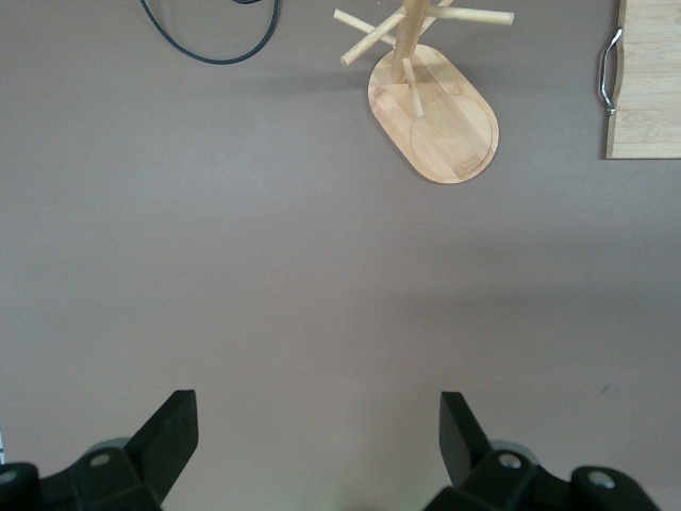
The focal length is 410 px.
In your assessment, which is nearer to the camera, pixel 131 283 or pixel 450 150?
pixel 450 150

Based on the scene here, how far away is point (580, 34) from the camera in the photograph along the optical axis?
585 mm

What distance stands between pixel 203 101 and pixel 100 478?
62.4 cm

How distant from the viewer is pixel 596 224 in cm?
62.1

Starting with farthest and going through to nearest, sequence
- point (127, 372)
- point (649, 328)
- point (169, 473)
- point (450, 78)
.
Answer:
point (127, 372) → point (649, 328) → point (450, 78) → point (169, 473)

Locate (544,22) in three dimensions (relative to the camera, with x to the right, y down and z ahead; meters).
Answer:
(0.287, -0.340, 0.585)

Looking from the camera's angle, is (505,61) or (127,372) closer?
(505,61)

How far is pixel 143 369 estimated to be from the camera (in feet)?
2.282

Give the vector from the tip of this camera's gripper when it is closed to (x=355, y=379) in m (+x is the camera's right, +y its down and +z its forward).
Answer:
(0.030, 0.134, 0.513)

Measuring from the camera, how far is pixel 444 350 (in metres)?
0.662

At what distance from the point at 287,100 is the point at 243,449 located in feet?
1.904

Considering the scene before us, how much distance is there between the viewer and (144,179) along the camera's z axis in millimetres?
649

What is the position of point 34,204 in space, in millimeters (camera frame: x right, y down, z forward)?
(-503, -90, 665)

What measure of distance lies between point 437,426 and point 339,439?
0.165 meters

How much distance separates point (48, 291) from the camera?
2.246ft

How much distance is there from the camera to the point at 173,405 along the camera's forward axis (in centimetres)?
13.7

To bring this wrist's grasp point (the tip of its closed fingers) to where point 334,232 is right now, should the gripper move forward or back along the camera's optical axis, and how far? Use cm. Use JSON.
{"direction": "forward", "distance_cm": 48.0}

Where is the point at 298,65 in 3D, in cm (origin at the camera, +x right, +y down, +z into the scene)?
(-6.8, -29.0, 61.2)

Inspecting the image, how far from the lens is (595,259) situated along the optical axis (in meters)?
0.628

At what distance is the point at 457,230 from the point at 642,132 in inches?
11.47

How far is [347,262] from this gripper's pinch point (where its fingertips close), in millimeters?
490

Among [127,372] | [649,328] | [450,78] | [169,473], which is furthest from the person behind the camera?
[127,372]

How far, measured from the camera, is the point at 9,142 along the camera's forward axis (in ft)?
2.140

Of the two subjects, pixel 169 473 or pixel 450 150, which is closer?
pixel 169 473

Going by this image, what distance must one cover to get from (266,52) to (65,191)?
0.391 meters

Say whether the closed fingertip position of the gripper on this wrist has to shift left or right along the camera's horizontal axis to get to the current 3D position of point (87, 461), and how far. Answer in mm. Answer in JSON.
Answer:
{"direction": "left", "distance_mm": 55}

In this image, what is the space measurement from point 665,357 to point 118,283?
34.88 inches
